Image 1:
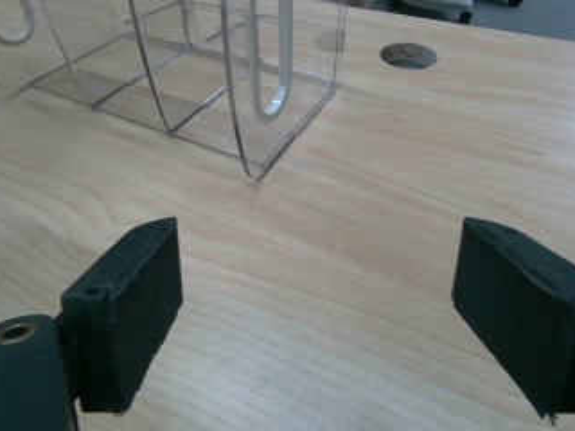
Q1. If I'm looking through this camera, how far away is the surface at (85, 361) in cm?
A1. Roughly 6.4 cm.

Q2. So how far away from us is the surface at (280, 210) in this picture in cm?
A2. It's roughly 22.5 cm from the lens.

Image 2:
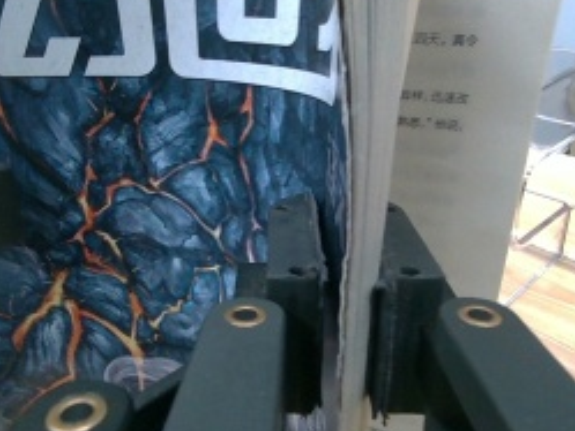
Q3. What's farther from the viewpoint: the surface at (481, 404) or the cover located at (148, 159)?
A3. The cover located at (148, 159) is more distant.

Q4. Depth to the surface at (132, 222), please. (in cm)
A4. Maybe 13.3 cm.

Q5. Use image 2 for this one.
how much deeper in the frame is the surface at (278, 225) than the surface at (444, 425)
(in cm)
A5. The surface at (278, 225) is farther by 2.5 cm.

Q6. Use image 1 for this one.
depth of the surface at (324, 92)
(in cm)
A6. Around 30.2 cm.

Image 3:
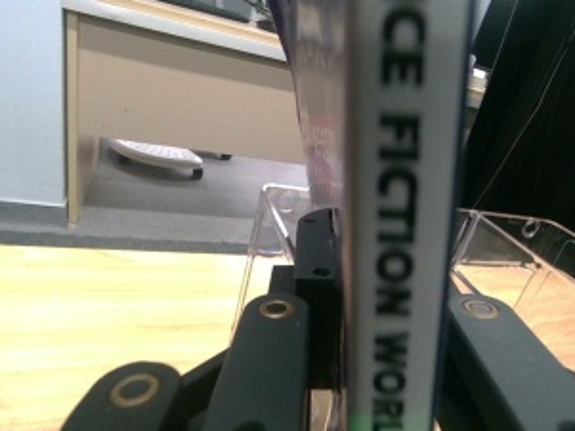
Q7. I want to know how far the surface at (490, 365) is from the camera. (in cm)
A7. It's roughly 5.9 cm from the lens.

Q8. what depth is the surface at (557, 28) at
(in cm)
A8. 122.0 cm, roughly.

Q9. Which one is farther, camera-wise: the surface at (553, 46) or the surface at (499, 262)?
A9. The surface at (553, 46) is more distant.

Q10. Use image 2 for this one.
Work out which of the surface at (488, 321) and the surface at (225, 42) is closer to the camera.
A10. The nearer one is the surface at (488, 321).

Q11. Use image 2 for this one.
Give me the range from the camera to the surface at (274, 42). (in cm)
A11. 10.4 cm from the camera.

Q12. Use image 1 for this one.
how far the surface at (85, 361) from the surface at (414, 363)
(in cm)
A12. Around 14.0 cm, point to point.

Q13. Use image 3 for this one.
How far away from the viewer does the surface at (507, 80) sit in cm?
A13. 135.6 cm or so.

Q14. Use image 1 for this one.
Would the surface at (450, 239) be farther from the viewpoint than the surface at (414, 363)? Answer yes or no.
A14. Yes.

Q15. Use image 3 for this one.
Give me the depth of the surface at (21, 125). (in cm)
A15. That's 120.9 cm.

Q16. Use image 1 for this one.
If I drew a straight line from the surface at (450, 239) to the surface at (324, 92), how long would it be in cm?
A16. I'd say 15.4 cm.

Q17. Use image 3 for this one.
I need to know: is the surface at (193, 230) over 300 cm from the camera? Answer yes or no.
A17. No.

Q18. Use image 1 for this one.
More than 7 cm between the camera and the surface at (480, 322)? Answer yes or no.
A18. Yes.

